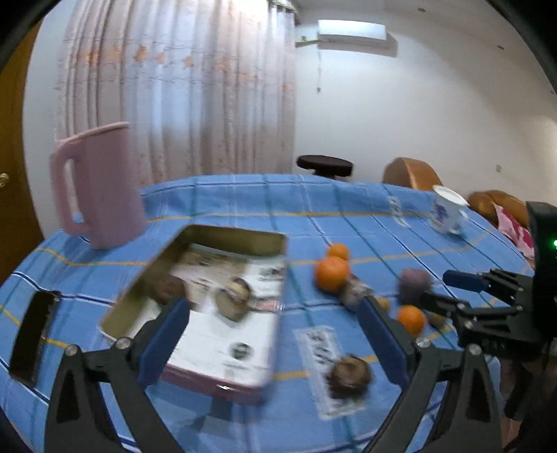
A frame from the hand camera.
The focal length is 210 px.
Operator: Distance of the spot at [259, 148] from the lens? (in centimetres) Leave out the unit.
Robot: 186.5
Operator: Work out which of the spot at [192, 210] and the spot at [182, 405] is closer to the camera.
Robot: spot at [182, 405]
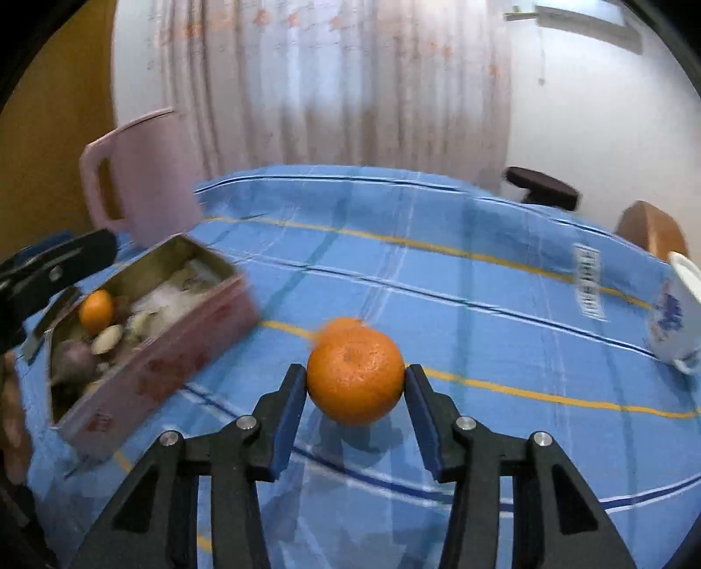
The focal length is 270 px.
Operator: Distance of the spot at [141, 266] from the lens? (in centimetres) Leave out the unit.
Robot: 21.9
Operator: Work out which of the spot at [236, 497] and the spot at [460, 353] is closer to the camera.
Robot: spot at [236, 497]
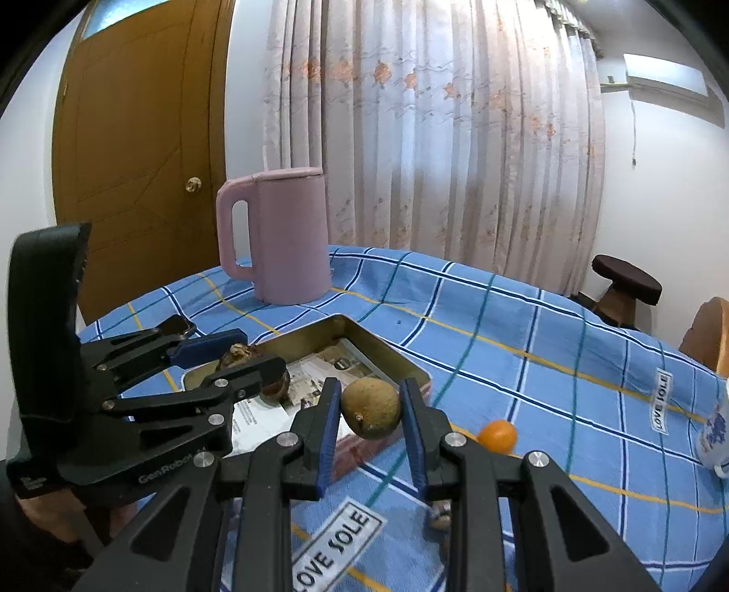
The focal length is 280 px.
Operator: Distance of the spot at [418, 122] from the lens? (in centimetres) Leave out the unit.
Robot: 96.9
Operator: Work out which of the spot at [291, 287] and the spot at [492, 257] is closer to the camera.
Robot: spot at [291, 287]
